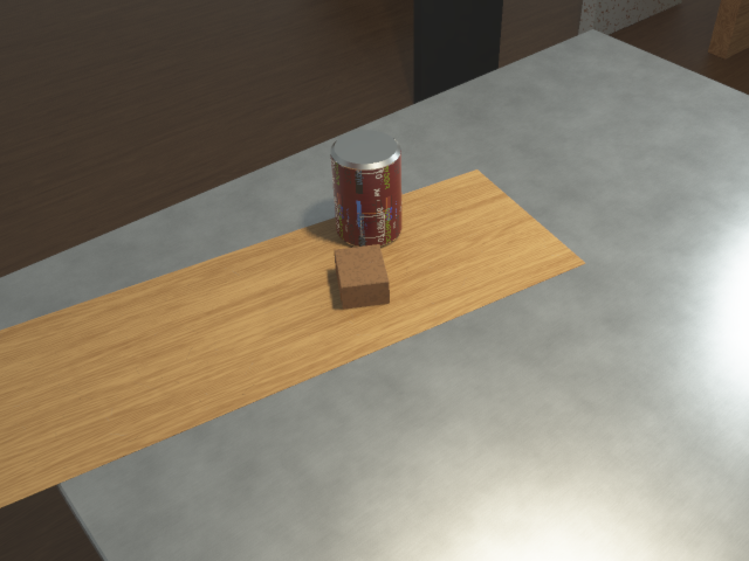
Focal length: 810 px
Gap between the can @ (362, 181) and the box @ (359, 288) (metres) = 0.028
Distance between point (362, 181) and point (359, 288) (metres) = 0.112
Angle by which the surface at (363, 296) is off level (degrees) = 90
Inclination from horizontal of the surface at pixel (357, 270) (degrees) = 0
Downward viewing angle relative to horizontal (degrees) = 41
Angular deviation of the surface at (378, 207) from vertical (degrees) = 0
